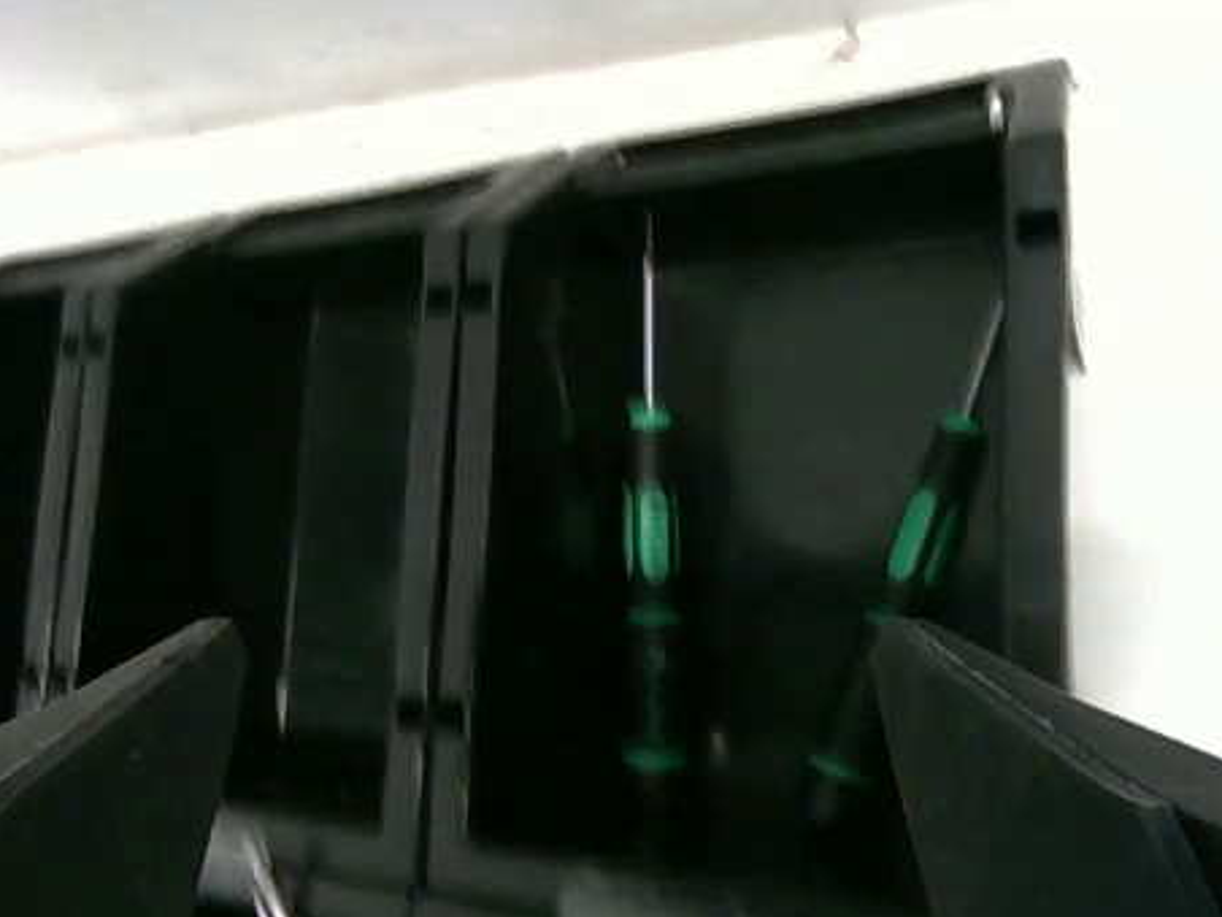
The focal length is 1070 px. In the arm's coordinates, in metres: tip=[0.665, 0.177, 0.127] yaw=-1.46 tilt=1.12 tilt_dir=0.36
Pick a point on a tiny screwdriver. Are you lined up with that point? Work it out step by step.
Tiny screwdriver: at (842, 758)
Where the gripper would land, going straight down: (800, 675)
Offset right in the picture ~ 0.013 m
Offset up in the picture ~ -0.020 m
Picture right, in the arm's axes = (cos(yaw), sin(yaw)) = (cos(-1.46), sin(-1.46)) = (0.111, -0.994)
Picture up, in the arm's axes = (-sin(yaw), cos(yaw)) = (0.994, 0.111)
Move = offset right * picture right + offset up * picture up = 0.013 * (0.111, -0.994) + (-0.020) * (0.994, 0.111) = (-0.018, -0.015) m
Target = tip + move = (0.665, 0.177) + (-0.018, -0.015) = (0.647, 0.162) m
Distance to move = sqrt((-0.018)**2 + (-0.015)**2) = 0.023 m
Lined up (within 0.02 m)? 0.023 >= 0.02, so no
